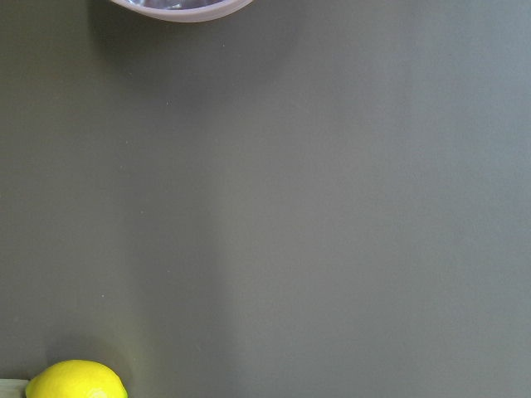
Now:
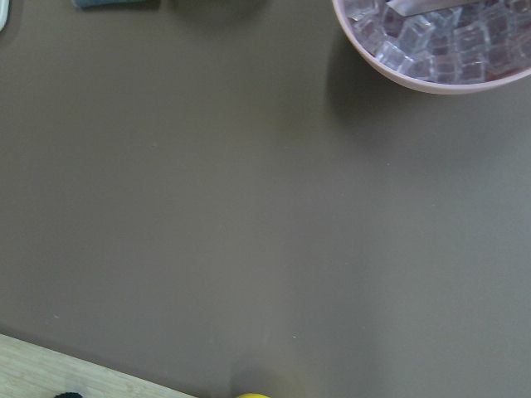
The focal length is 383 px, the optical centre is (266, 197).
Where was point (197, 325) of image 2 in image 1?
out of view
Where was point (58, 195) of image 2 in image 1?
out of view
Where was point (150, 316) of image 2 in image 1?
out of view
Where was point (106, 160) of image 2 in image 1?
out of view
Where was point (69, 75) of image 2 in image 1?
out of view
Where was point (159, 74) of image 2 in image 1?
out of view
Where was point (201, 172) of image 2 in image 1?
out of view
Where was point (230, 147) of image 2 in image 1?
out of view
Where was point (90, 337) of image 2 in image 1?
out of view
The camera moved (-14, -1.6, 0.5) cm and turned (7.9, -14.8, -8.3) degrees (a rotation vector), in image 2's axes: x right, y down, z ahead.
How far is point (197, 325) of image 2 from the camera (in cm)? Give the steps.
Same point in image 1: out of view, so can't triangulate
Estimated depth ≈ 43.2 cm
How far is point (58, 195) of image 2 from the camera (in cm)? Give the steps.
Same point in image 1: out of view, so can't triangulate
Estimated depth ≈ 49.0 cm
